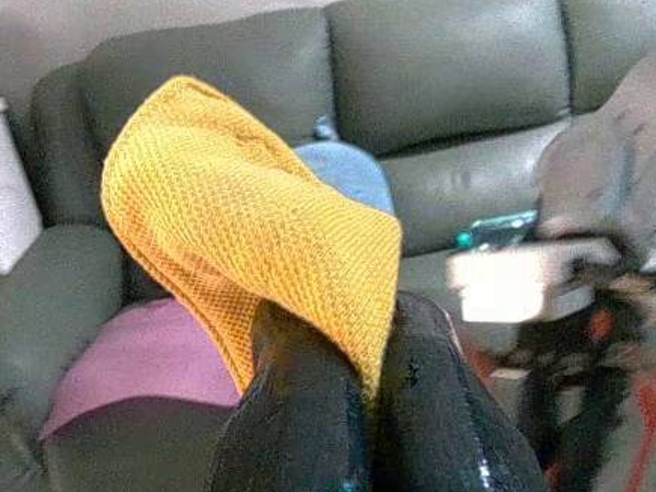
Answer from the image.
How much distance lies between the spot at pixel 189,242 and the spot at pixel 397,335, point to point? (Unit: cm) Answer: 3.6 cm
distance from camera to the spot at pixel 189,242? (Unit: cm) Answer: 9.1 cm
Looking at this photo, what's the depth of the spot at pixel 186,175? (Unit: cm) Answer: 9.3 cm
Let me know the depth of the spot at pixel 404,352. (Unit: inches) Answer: 2.8 in
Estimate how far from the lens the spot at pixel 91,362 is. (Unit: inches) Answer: 37.0 in
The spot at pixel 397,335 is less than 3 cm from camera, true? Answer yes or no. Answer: no
